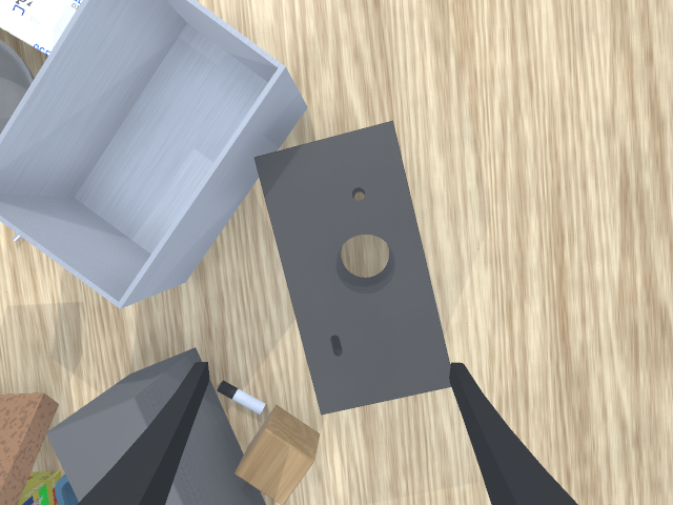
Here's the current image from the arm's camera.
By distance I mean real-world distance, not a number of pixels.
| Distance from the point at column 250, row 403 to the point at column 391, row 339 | 16 cm |
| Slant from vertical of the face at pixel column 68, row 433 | 90 degrees |
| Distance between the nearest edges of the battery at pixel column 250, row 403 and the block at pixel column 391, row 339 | 6 cm |
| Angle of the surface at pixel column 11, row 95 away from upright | 90 degrees |
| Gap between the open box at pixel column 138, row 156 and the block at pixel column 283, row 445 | 13 cm |
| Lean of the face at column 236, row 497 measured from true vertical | 0 degrees |
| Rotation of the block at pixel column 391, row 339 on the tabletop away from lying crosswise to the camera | 76 degrees |
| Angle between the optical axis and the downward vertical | 6 degrees |
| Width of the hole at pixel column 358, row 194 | 1 cm |
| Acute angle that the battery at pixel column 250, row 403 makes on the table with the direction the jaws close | 28 degrees |
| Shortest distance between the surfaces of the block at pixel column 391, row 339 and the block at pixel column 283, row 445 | 5 cm |
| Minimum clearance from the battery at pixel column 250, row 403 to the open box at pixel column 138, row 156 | 9 cm |
